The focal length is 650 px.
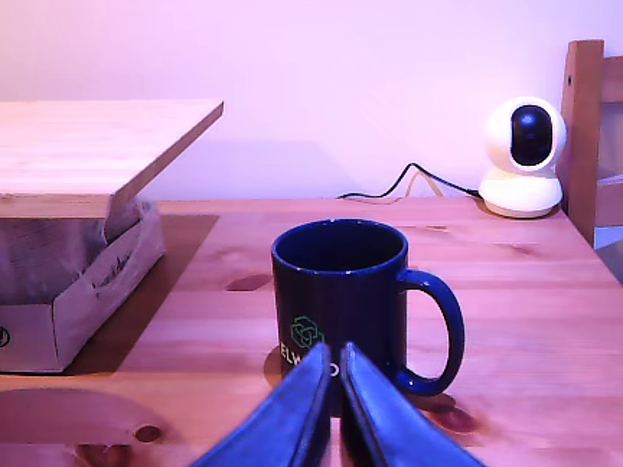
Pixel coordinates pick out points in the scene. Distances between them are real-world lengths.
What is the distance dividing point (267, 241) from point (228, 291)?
111 mm

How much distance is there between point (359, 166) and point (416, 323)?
289mm

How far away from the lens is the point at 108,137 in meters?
0.503

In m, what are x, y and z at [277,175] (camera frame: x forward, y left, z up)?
(0.752, 0.039, 0.067)

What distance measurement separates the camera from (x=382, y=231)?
39.5cm

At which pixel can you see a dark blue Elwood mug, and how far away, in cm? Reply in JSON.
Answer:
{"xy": [351, 296], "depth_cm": 35.3}

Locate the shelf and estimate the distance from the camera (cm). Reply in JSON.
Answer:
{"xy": [13, 153], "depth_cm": 45.6}

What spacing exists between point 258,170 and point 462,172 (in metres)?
0.232

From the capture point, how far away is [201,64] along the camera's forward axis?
70.8 centimetres

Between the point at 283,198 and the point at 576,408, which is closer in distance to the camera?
the point at 576,408

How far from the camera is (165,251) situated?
62.7cm

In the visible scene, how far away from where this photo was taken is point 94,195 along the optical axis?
37.3cm

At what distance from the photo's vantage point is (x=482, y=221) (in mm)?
700

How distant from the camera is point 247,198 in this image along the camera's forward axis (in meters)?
0.765

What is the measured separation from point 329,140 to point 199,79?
0.156 metres

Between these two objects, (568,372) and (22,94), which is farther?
(22,94)

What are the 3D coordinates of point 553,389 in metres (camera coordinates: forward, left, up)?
(0.423, -0.156, -0.101)

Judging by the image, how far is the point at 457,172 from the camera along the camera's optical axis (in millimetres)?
743

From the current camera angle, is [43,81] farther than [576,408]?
Yes
